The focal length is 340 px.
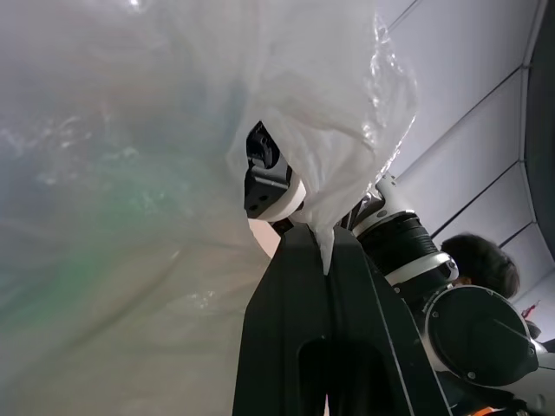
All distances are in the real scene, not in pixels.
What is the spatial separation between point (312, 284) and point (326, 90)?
0.056 meters

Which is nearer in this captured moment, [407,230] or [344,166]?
[344,166]

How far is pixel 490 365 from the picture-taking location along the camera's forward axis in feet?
0.726

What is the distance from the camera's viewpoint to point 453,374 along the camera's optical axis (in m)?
0.230

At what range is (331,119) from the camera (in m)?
0.092

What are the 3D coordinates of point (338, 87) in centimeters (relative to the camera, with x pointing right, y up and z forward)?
(1.7, 3.4, 9.5)

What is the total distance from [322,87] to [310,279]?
0.184ft

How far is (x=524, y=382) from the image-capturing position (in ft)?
0.721

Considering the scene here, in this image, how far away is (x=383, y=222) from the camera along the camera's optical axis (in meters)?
0.257

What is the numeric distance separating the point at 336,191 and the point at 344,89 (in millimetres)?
31

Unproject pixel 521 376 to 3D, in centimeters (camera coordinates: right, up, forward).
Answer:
(15.7, -10.7, 22.0)

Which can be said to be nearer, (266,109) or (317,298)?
(317,298)

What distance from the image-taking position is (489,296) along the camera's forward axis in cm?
23.2

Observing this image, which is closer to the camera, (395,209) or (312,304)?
(312,304)

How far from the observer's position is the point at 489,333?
22.5cm

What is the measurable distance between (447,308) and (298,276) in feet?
0.676

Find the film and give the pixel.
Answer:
(327, 247)

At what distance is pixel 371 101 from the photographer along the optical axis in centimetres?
9.3
